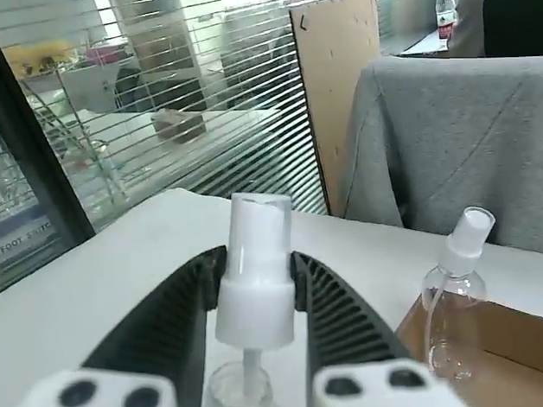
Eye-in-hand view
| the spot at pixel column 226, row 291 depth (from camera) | 12 centimeters |
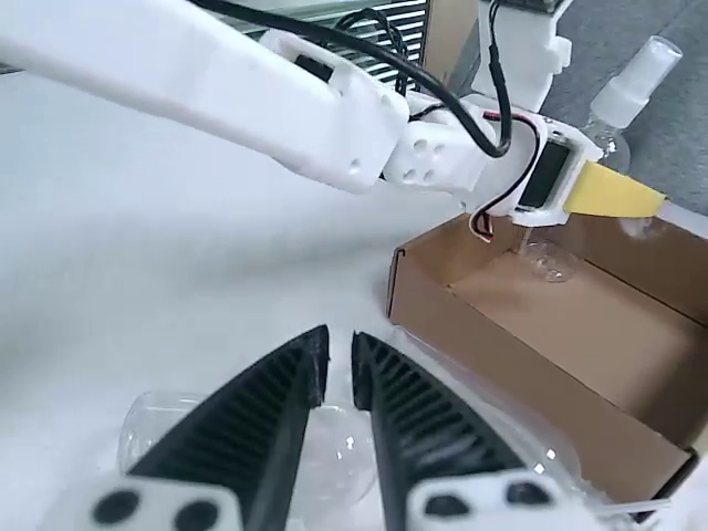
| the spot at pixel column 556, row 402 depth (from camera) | 21 centimeters |
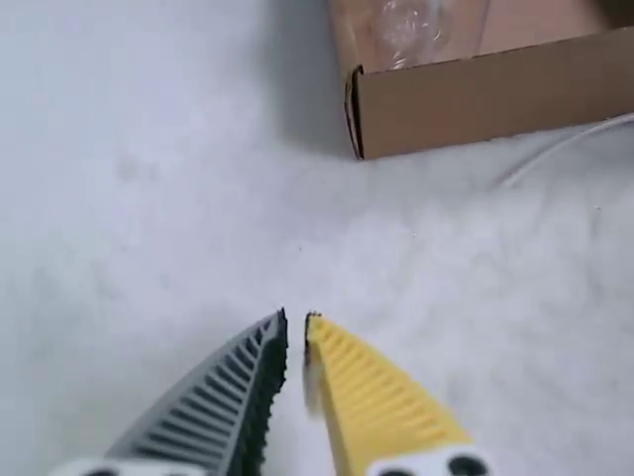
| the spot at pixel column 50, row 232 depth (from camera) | 20 centimeters |
